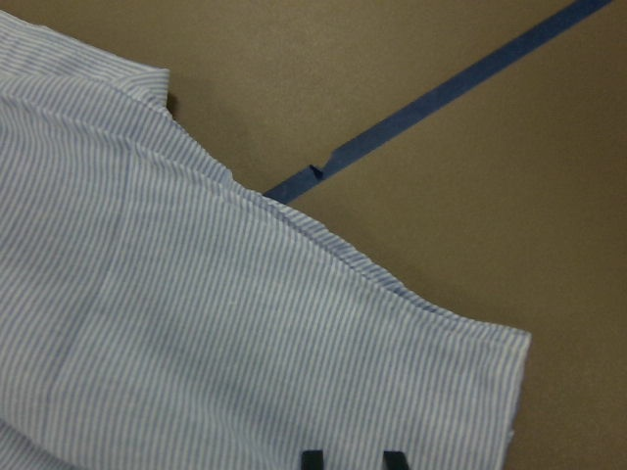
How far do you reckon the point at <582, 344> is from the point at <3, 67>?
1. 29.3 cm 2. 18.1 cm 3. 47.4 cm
1
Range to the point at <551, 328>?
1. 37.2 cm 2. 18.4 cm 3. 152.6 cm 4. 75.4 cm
2
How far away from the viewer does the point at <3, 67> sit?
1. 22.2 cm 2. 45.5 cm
1
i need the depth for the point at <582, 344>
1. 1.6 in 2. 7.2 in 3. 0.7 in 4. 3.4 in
2
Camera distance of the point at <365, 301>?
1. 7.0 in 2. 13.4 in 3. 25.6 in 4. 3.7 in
1
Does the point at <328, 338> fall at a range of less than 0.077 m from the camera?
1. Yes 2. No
2
